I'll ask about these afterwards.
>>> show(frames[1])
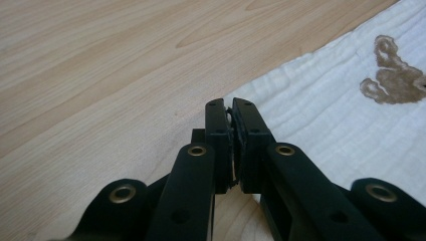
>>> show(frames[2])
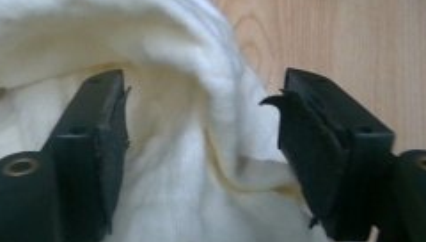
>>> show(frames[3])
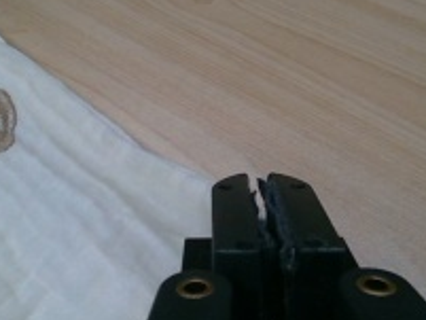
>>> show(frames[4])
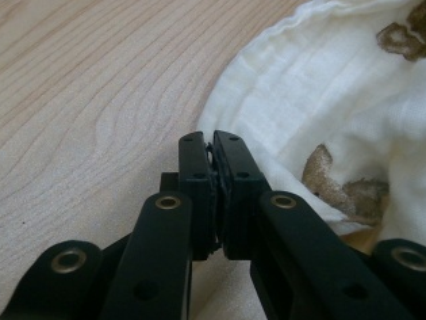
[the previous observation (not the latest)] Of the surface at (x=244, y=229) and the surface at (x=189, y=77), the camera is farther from the surface at (x=189, y=77).
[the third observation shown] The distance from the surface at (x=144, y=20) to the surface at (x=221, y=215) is 153 millimetres.
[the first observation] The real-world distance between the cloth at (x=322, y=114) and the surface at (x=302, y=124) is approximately 20 millimetres.
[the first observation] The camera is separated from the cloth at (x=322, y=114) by 158 millimetres.
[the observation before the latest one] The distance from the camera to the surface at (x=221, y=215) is 87 millimetres.
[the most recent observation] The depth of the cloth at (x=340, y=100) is 121 millimetres.
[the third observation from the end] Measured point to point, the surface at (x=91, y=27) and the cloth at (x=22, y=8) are 19 millimetres apart.
